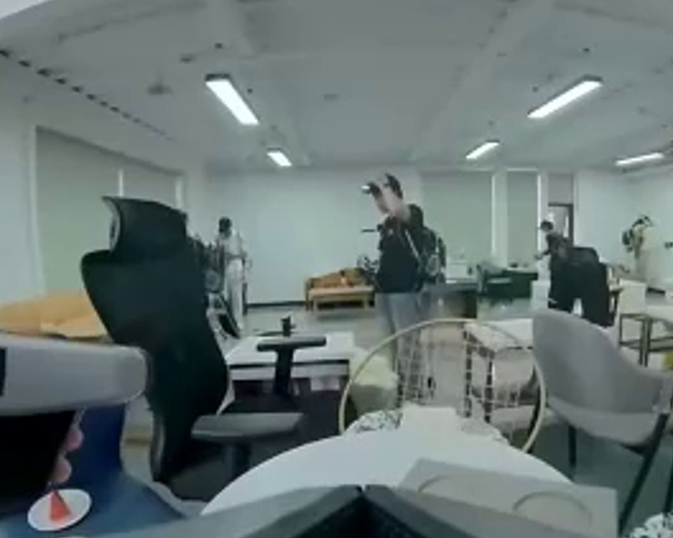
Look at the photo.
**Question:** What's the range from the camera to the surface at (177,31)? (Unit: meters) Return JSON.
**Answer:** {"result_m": 2.589}

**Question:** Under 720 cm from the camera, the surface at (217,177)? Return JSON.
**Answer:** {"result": true}

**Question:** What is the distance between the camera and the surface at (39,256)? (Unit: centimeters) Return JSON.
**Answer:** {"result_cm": 296.5}

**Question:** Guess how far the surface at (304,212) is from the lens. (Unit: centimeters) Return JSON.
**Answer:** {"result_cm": 535.6}

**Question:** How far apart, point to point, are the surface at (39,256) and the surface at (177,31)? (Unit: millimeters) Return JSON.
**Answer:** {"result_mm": 2175}

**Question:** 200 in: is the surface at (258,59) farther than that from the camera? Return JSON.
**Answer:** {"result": false}

